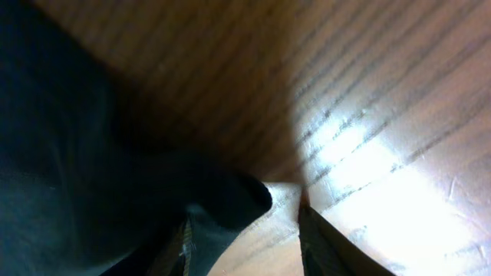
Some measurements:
Compute the x-y correction (gripper frame, no approach) needed to point the gripper at the dark blue garment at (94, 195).
52 millimeters to the left, 16 millimeters up
